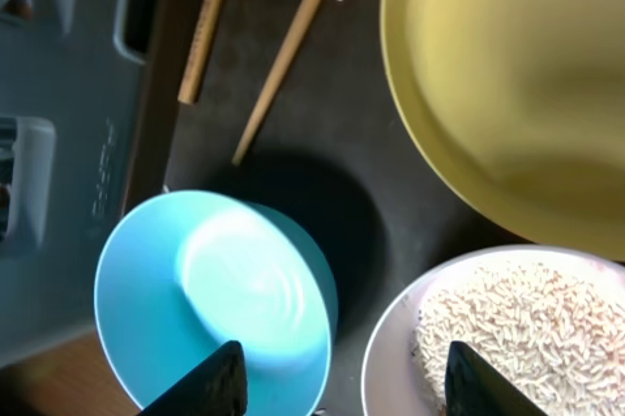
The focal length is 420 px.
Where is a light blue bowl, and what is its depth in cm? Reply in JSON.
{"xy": [215, 277], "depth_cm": 23.1}
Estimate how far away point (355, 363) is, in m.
0.218
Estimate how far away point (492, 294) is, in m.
0.176
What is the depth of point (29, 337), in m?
0.211
